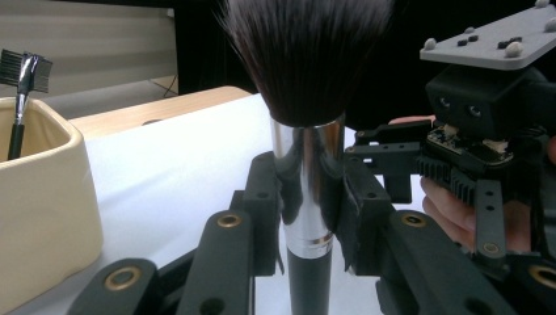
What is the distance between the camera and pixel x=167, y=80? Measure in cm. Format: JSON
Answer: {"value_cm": 191.8}
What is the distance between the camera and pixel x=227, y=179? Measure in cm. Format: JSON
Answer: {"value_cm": 33.8}
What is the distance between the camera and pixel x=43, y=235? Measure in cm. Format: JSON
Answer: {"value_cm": 16.9}
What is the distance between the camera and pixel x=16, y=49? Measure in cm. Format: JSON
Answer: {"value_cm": 110.7}
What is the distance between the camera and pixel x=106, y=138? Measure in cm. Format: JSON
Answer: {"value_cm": 35.8}
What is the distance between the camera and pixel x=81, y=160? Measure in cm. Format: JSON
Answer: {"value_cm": 17.2}
